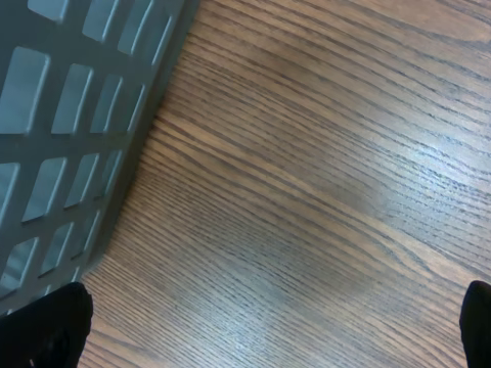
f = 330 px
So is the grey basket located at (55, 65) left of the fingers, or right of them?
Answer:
left
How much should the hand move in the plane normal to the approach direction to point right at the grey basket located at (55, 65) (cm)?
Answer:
left 7.8 centimeters, up 5.8 centimeters
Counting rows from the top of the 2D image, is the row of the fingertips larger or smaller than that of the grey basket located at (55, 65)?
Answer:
larger
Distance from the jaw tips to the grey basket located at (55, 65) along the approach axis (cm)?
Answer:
about 5.8 centimeters
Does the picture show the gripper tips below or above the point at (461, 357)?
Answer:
above
